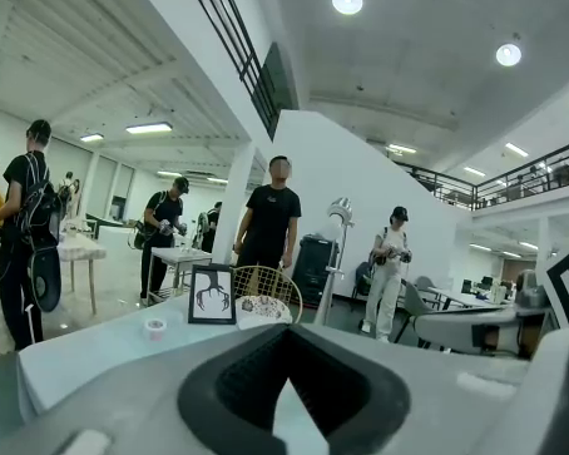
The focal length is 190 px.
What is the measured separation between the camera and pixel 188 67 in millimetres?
1353

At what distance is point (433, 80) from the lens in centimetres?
306.8

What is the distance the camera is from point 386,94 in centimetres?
404.3

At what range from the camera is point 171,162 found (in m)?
4.423

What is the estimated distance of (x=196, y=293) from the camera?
54.4 cm

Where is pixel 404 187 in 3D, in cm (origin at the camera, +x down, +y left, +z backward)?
(-75.3, -222.7, -316.0)

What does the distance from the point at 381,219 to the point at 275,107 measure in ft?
10.173

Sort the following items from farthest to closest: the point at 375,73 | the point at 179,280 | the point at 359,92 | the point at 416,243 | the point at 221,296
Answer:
the point at 359,92 > the point at 375,73 > the point at 416,243 > the point at 179,280 > the point at 221,296

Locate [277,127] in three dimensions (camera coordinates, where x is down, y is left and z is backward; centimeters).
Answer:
(-198.5, 13.5, -349.5)

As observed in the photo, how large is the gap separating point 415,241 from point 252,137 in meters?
3.355

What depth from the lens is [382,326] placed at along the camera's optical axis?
188.3 centimetres

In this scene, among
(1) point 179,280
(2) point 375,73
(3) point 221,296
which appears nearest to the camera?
(3) point 221,296

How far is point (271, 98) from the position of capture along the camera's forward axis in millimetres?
3338

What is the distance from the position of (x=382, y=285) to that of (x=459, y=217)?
2.612m

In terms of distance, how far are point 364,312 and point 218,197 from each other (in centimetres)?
422.2

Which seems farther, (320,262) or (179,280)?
(320,262)

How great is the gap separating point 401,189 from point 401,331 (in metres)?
2.533

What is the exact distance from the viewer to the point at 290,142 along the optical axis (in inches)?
134.63

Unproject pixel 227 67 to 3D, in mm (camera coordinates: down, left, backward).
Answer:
(-1812, 639, -1719)

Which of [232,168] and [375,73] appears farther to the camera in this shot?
[375,73]

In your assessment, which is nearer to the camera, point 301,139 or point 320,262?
point 320,262

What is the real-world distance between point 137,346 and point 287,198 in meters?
1.488

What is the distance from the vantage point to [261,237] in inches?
64.49
